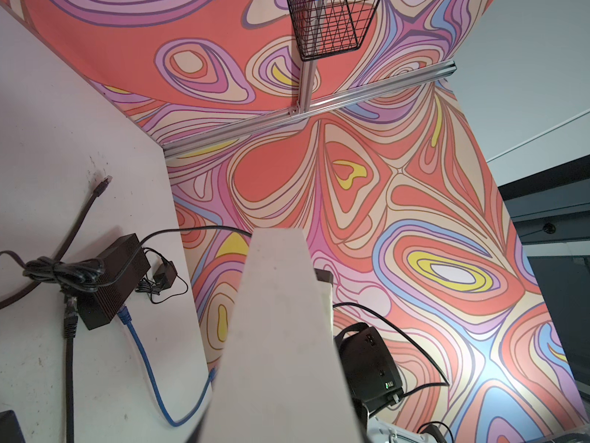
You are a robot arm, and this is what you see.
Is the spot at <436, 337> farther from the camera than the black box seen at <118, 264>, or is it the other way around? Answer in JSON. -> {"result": "spot at <436, 337>"}
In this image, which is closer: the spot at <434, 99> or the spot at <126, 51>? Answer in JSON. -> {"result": "spot at <126, 51>"}
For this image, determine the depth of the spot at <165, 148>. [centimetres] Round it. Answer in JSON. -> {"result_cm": 74}
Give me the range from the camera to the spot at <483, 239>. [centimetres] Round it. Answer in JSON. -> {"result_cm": 76}
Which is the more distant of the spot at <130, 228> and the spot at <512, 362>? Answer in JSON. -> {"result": "spot at <512, 362>"}
